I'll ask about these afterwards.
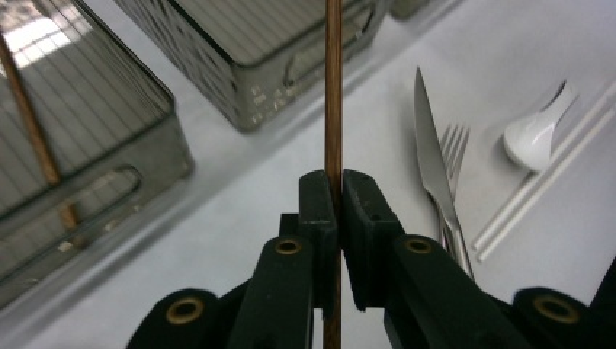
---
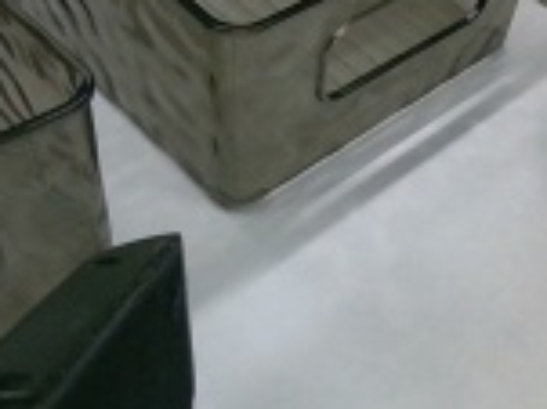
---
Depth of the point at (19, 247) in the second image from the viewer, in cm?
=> about 21.0 centimetres
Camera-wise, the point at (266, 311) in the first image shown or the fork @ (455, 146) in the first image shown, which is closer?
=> the point at (266, 311) in the first image shown
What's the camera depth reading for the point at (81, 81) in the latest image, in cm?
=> about 19.5 centimetres
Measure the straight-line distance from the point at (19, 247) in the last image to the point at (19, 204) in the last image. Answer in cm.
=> about 1.5 centimetres
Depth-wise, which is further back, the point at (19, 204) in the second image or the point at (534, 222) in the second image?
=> the point at (534, 222) in the second image
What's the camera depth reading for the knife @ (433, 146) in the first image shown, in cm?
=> about 23.3 centimetres
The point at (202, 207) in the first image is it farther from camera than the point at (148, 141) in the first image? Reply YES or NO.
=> YES
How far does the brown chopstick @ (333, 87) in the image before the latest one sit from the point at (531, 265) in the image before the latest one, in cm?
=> about 23.1 centimetres
